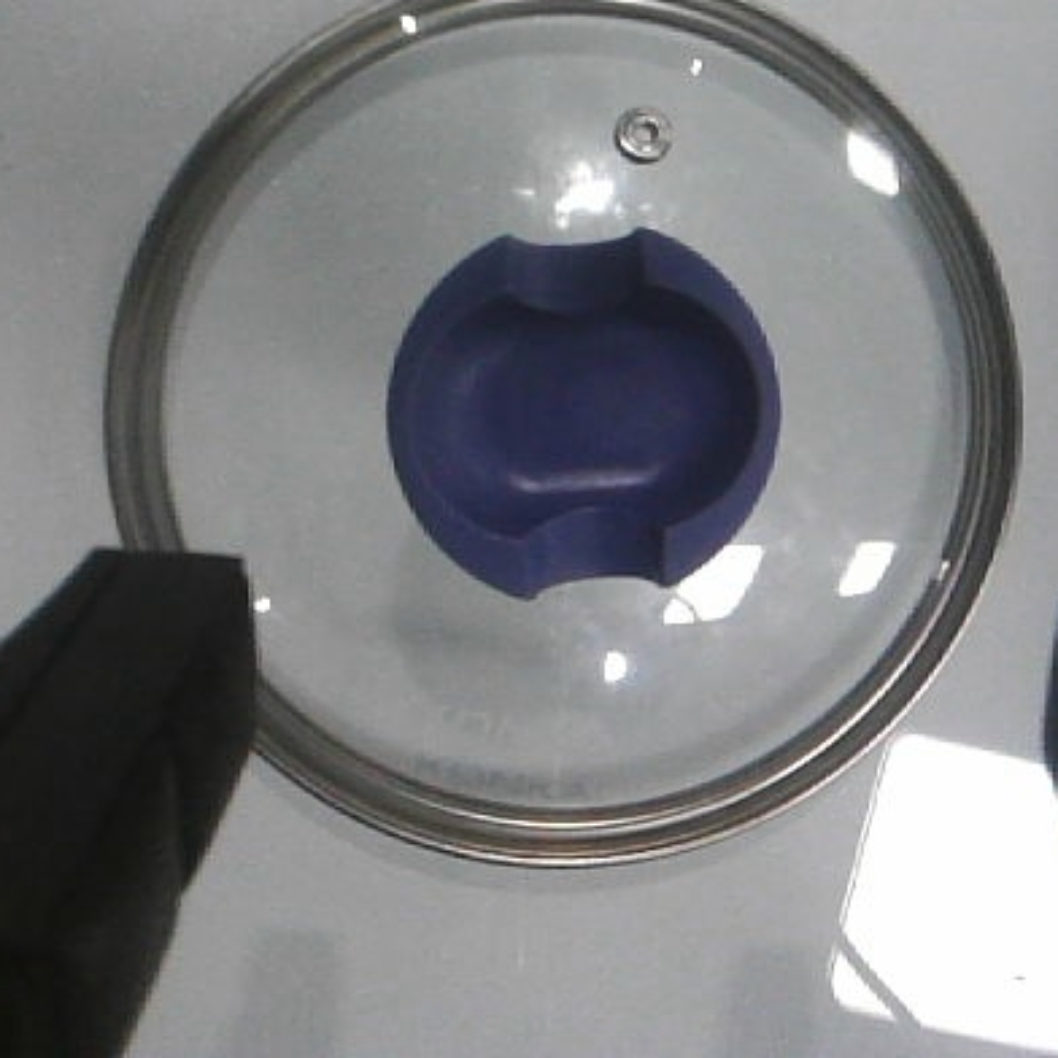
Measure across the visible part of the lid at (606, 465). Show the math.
Physical size ≈ 17.7 cm
Edge pixels: (324, 30), (815, 786)
Size in pixels = √((815 − 324)² + (786 − 30)²) = 901 px
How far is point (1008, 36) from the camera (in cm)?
27.5
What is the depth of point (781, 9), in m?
0.271
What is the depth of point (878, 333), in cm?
27.0
